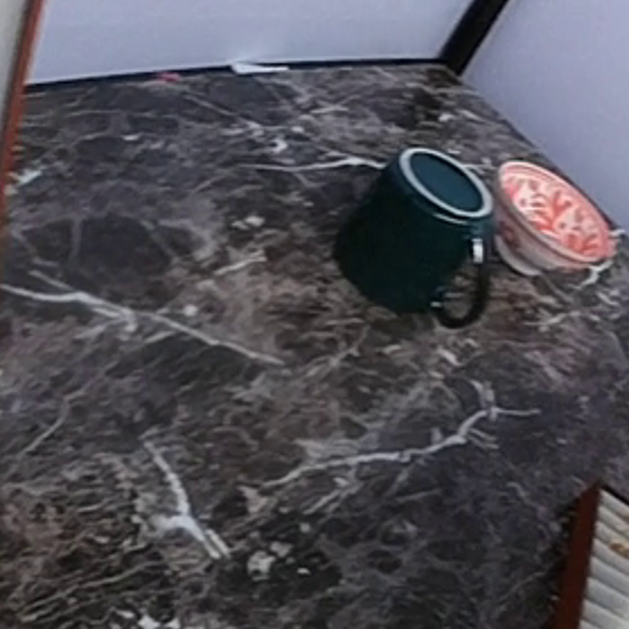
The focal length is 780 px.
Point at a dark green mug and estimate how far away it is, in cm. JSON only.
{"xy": [422, 224], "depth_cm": 49.0}
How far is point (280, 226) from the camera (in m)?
0.546
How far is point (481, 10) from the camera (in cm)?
90.1
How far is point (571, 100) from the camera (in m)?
0.883
